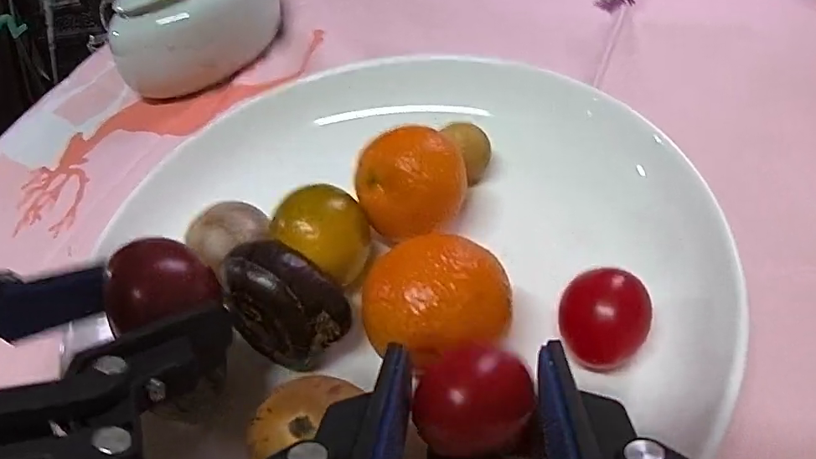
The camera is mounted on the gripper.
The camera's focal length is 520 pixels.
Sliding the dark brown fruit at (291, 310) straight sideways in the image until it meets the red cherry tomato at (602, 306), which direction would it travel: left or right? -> right
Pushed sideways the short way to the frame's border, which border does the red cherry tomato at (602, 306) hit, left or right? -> right
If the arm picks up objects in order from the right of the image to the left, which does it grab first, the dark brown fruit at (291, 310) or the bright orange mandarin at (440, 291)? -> the bright orange mandarin
